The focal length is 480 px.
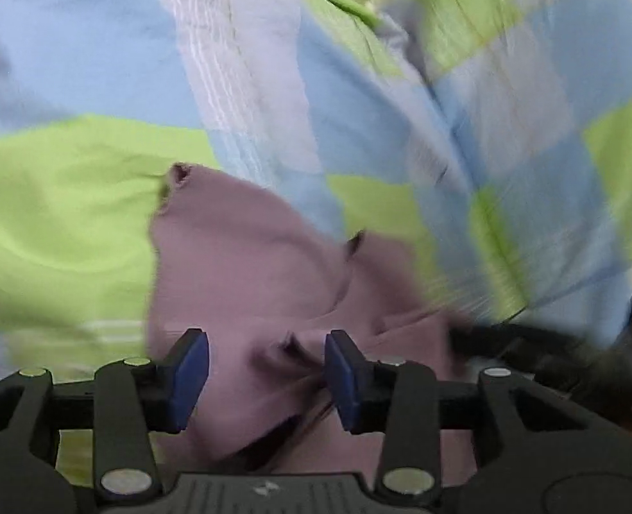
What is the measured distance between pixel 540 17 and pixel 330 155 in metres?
0.423

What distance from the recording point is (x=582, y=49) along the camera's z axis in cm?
51.7

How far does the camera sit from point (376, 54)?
0.589 m

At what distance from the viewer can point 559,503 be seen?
52 millimetres

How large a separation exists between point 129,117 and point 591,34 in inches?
22.89

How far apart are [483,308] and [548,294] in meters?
0.140

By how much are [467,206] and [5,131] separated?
0.523m

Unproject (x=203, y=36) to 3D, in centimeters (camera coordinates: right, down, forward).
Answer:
(-7.1, -14.1, 28.0)

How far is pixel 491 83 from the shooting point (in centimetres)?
61.0

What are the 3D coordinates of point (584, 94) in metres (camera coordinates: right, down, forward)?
(0.352, -0.201, 0.525)

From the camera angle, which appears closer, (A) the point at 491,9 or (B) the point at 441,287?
(B) the point at 441,287

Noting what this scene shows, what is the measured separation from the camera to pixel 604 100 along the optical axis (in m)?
0.509

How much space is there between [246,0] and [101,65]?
0.547ft

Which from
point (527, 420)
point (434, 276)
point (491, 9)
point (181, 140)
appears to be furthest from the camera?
point (491, 9)

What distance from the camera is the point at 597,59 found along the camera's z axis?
1.660 feet

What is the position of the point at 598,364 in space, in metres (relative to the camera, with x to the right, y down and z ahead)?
(0.208, 0.080, 0.303)

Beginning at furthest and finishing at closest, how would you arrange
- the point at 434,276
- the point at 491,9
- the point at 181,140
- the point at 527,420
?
the point at 491,9, the point at 434,276, the point at 181,140, the point at 527,420

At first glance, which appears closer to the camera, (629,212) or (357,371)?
(357,371)

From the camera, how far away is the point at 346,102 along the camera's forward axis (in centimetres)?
40.8

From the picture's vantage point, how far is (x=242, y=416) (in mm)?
195

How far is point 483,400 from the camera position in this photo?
9.0 cm

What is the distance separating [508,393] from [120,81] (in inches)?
9.06
